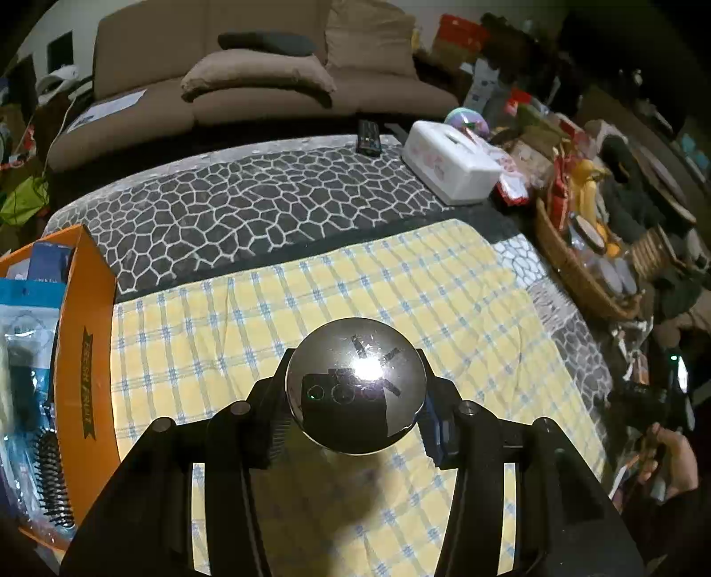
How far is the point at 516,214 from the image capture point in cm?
50.5

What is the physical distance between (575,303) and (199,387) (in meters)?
0.578

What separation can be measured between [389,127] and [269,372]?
62.5 cm

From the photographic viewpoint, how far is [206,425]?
0.227 ft

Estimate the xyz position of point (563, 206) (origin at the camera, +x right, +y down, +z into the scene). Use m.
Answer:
(0.423, -0.161, 0.416)

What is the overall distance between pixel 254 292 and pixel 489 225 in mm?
410

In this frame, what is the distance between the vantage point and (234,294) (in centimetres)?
27.1

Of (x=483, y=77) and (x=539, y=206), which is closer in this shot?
(x=539, y=206)

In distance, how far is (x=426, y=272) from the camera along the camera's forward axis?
34.4 centimetres

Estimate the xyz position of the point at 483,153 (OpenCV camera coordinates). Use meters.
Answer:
(0.245, -0.250, 0.431)

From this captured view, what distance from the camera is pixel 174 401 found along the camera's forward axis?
0.193 meters

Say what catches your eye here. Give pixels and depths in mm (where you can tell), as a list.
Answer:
- yellow checked cloth [356,289]: 307 mm
- hairbrush [51,480]
- shiny round metal bowl [356,391]: 86 mm
- remote [369,138]: 515 mm
- white tissue box [449,162]: 405 mm
- orange cardboard box [87,355]

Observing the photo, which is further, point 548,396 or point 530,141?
point 530,141

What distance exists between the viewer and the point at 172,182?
0.356 m

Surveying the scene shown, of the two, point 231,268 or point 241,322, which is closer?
point 241,322

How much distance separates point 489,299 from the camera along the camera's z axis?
339 mm

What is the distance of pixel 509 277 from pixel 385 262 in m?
0.202

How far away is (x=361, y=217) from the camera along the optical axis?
1.261 feet
